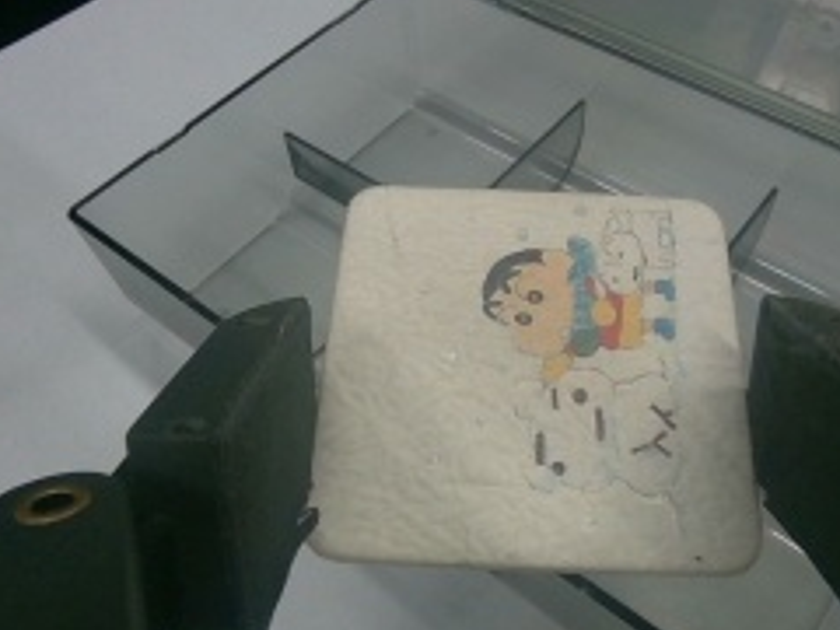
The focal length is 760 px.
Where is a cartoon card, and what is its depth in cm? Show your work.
Pixel: (533, 432)
Edges: (323, 374), (743, 387)
Size in the image = sqrt((743 - 323)^2 + (387 - 374)^2) = 420 px
True size: about 5.2 cm
Distance from the camera = focal length * true size / size in the image = 760 * 5.2 / 420 = 9.4 cm
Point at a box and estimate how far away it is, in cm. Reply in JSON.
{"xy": [565, 64], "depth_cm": 21.2}
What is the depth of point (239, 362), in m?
0.078
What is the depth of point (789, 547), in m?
0.167
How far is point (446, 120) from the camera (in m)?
0.245
